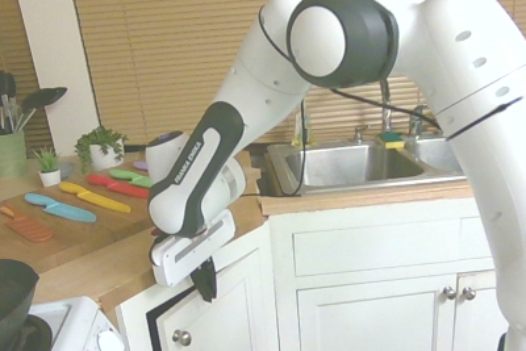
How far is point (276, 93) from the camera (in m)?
0.677
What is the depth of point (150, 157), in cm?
88.8
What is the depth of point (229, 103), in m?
0.694
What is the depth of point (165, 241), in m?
0.937
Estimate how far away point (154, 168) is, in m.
0.892
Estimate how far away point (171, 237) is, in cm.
94.8
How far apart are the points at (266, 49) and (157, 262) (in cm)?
45.3
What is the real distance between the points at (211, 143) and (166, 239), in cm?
28.9
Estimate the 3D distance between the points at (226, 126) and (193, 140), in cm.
6.0
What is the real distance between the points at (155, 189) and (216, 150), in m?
0.142
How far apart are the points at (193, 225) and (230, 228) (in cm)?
25.8
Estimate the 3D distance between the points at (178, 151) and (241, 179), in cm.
11.6
